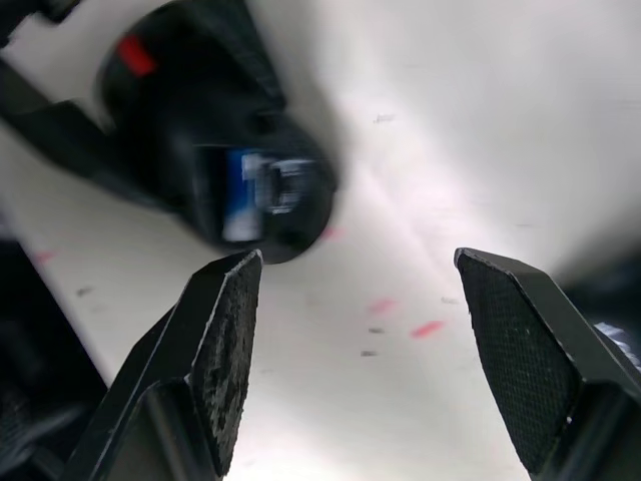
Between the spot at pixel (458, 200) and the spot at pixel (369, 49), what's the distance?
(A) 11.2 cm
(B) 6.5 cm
B
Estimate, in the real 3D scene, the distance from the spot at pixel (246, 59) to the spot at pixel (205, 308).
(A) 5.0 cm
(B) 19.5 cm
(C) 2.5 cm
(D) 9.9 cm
D
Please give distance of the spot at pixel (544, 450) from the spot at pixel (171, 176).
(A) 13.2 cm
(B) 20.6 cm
A
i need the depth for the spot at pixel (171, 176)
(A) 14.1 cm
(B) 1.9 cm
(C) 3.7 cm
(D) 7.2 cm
A
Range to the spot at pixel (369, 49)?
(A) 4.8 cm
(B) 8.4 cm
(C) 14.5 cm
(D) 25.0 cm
C
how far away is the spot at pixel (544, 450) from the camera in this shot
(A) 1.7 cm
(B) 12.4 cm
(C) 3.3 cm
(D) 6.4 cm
D
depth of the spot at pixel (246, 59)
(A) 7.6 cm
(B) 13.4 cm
B
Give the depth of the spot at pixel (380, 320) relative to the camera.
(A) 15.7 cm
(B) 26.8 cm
A
